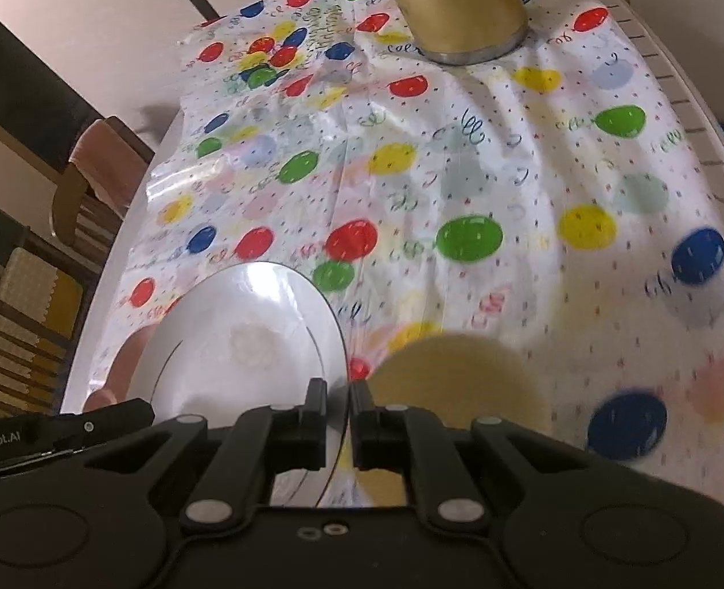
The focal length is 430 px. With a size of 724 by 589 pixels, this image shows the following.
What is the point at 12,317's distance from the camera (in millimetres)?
989

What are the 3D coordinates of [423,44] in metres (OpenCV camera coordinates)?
(0.074, -0.284, 0.424)

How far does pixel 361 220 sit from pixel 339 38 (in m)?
0.34

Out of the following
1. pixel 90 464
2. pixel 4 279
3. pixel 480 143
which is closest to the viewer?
pixel 90 464

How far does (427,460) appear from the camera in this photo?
0.07 metres

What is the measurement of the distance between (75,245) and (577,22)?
1034 mm

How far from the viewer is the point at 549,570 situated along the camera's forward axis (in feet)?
0.14

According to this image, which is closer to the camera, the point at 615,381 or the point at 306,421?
the point at 306,421

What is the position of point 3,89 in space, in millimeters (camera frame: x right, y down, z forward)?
(-2393, -1386, 1850)

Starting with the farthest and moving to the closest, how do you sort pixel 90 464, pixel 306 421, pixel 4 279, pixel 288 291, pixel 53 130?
1. pixel 53 130
2. pixel 4 279
3. pixel 288 291
4. pixel 306 421
5. pixel 90 464

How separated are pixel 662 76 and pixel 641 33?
3.31 inches

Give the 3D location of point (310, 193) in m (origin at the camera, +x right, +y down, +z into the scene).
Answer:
(-0.051, -0.102, 0.421)

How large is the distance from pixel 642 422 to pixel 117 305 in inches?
22.84

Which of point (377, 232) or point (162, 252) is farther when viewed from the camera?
point (162, 252)

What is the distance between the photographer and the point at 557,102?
1.099 ft

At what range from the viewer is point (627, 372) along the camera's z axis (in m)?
0.22

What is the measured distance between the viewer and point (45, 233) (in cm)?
167.0

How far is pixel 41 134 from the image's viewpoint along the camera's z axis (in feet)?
7.23

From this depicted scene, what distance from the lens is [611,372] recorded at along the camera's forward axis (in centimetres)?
22.9

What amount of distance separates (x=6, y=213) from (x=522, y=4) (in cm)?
216.2

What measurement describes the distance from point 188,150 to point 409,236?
16.30 inches

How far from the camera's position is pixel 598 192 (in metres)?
0.28

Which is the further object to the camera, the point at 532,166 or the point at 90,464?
the point at 532,166
